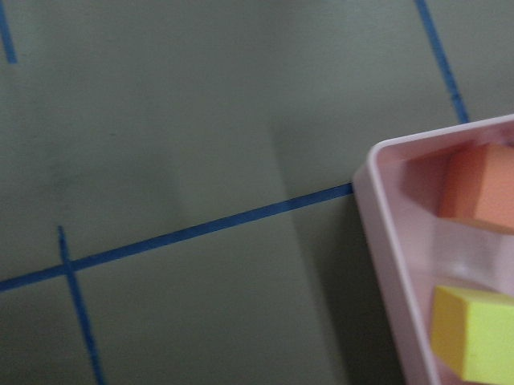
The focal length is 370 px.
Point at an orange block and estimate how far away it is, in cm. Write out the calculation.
Position in the image: (477, 200)
Endpoints: (475, 226), (491, 144)
Size in the image = √((491 - 475)² + (226 - 144)²) = 84 px
True size ≈ 7.0 cm
Depth = focal length · true size / size in the image = 370 · 7.0 / 84 = 30.8 cm
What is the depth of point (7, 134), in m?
0.354
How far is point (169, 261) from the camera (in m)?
0.346
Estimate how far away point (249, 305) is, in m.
0.342
